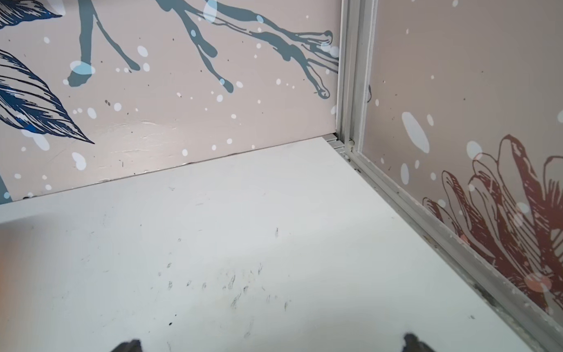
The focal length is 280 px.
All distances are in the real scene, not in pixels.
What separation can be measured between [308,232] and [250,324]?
4.66 inches

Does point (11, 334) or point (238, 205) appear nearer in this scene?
point (11, 334)

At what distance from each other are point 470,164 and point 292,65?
0.990 feet

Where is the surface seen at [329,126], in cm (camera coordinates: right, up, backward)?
(9.3, 8.7, -55.2)

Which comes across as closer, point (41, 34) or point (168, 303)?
point (168, 303)

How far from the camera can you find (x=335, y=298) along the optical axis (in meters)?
0.24

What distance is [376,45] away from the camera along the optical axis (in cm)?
45.1

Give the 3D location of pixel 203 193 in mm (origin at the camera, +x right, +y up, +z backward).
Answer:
(-106, -23, -369)

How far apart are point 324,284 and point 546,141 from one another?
0.23 meters

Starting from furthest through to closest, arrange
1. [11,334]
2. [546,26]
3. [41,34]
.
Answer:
[41,34] → [546,26] → [11,334]

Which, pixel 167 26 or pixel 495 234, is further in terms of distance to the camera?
pixel 167 26

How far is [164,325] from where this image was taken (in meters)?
0.22

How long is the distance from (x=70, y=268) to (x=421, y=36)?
1.582 ft

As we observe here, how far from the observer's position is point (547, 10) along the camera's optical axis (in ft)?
0.83

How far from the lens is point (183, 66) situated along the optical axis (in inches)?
17.47

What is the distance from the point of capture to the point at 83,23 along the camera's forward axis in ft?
1.25

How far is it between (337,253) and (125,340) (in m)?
0.20

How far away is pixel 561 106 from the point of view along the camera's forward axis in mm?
250

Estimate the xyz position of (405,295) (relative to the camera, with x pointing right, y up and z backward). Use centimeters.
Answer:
(10.9, -9.9, -24.1)

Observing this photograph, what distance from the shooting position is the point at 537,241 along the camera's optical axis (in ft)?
0.91

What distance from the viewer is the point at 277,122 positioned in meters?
0.52

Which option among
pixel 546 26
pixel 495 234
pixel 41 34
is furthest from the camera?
pixel 41 34

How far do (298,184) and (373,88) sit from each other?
21.1 centimetres
